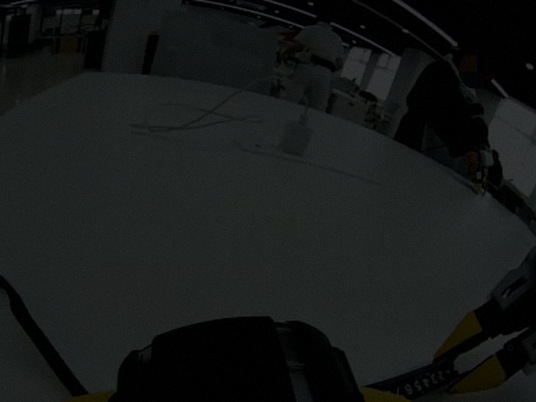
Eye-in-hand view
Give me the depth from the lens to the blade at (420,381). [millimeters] ~158 mm
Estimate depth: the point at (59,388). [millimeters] ~98 mm
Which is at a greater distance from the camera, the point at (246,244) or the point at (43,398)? the point at (246,244)
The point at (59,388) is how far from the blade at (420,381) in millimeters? ~226 mm
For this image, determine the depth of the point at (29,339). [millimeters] ~111 mm
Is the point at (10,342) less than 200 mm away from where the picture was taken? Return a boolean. true
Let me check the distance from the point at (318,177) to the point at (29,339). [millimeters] ~416 mm
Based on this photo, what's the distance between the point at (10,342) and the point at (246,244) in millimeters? ~197 mm
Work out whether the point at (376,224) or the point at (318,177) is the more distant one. the point at (318,177)
